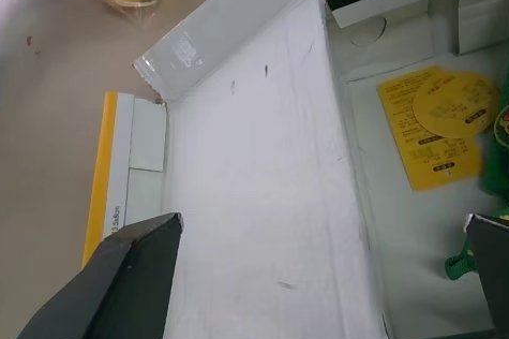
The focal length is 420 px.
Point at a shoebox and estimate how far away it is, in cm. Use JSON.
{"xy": [313, 288], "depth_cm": 15.3}
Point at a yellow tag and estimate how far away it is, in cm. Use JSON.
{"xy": [455, 104], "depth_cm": 23.0}
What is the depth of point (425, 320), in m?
0.190
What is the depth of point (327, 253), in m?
0.152
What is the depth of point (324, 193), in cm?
16.1
